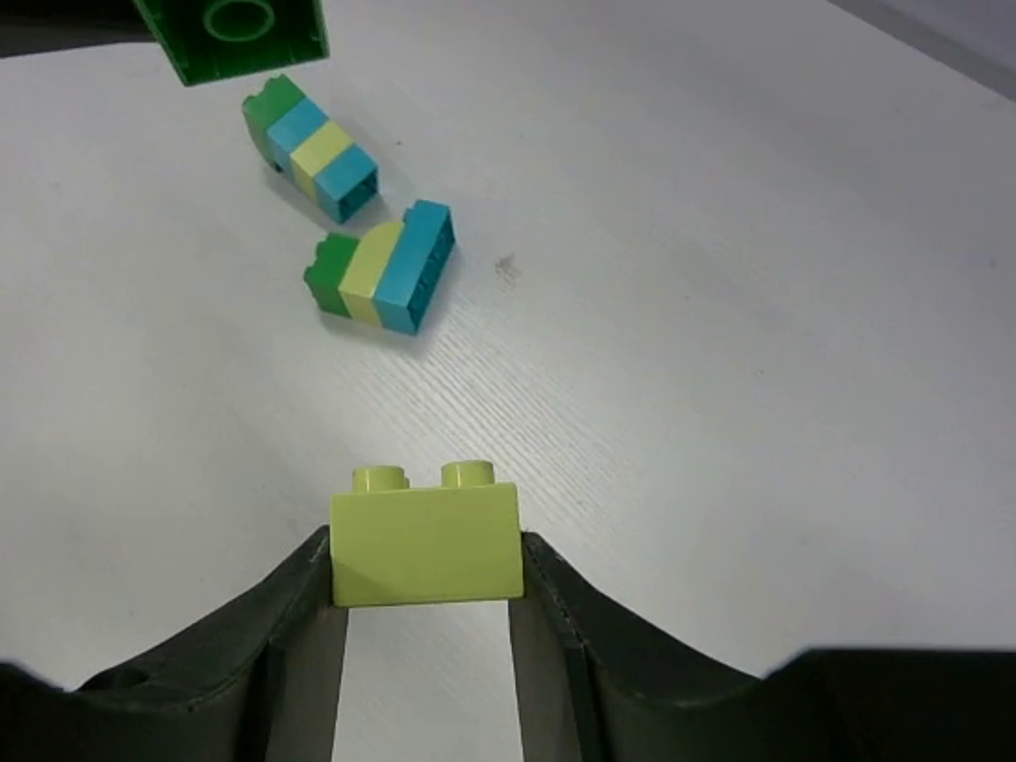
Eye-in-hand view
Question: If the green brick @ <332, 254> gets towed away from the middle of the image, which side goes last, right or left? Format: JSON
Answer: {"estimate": "right"}

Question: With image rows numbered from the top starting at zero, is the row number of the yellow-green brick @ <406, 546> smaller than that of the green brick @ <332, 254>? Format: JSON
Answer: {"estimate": "no"}

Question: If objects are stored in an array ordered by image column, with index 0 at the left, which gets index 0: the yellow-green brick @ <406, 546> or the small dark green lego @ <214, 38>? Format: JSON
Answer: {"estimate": "the small dark green lego"}

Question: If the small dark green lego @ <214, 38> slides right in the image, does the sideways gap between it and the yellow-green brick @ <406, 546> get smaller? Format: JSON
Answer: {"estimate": "yes"}

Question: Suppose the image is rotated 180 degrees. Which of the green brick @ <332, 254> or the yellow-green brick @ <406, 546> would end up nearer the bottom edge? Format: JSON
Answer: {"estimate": "the green brick"}

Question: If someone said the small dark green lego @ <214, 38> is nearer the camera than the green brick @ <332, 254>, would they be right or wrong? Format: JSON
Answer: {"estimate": "right"}

